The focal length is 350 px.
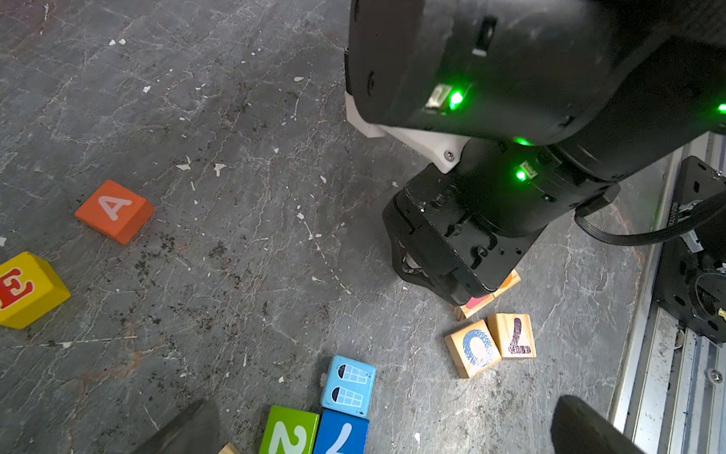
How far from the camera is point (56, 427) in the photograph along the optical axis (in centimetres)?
20.2

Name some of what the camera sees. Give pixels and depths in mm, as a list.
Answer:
- block (113, 210): 237 mm

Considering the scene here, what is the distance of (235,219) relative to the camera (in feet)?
0.868

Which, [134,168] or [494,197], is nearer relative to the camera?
[494,197]

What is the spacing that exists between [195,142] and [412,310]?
8.25 inches

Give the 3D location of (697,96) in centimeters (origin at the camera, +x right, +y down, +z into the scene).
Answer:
(9.8, -3.6, 9.4)

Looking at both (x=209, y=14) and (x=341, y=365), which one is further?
(x=209, y=14)

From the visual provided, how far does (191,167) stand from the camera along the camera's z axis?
0.901 ft

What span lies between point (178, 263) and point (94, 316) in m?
0.053

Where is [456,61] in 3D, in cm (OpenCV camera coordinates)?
(2.1, -3.5, 7.7)

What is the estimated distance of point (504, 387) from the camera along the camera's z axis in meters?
0.249

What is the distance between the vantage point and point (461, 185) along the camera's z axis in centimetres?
17.3

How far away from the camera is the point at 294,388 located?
22.8 centimetres

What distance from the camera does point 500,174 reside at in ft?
0.490

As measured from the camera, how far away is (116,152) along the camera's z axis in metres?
0.269

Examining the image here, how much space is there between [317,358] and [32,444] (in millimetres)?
153

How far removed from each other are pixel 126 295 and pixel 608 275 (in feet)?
1.261

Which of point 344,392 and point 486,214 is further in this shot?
point 344,392
